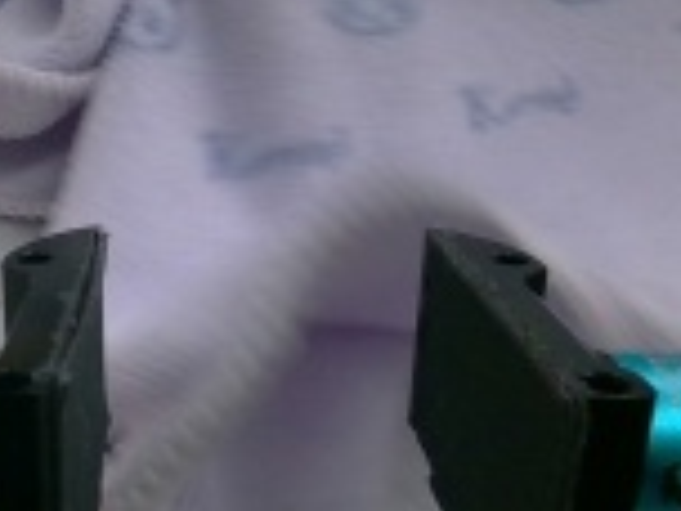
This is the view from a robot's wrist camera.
Which of these two is further from the camera: point 512,374, point 64,154?
Answer: Looks like point 64,154.
Which sits closer to the camera, point 575,401 or point 114,203, in this frame?
Answer: It looks like point 575,401 is nearer.
In the actual world, point 69,320 is how far from point 575,401?
Answer: Somewhere around 3.9 centimeters.
